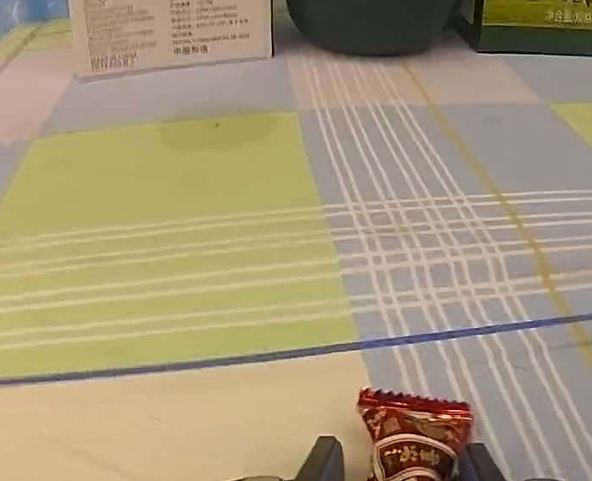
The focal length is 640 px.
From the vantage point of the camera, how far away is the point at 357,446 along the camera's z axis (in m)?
0.170

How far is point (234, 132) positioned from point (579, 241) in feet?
0.575

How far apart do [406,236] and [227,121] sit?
5.23 inches

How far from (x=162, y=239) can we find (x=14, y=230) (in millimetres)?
72

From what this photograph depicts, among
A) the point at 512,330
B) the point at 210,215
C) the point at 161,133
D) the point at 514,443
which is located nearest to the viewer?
the point at 514,443

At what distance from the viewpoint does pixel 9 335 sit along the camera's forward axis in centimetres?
21.3

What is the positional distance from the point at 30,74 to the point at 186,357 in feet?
1.018

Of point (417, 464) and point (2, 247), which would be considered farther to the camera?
point (2, 247)

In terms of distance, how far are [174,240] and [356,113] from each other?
133mm

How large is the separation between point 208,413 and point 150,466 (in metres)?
0.024

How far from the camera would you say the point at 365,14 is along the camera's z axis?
0.388 metres

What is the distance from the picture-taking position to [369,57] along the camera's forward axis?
0.404 m

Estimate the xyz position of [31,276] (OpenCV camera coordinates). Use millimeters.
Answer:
(-105, 12, 237)

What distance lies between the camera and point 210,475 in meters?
0.166

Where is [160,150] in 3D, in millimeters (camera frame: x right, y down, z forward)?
(-68, -45, 312)

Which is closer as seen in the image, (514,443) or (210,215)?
(514,443)

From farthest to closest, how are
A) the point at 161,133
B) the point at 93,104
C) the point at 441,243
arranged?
the point at 93,104 → the point at 161,133 → the point at 441,243

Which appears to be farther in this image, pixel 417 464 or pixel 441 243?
pixel 441 243

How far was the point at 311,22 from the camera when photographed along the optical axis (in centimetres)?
40.5

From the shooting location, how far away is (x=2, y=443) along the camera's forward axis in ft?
0.576

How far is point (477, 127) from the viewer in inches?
12.66

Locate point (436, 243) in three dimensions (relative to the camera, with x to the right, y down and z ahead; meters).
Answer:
(0.054, 0.001, 0.243)

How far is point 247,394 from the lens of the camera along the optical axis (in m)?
0.188
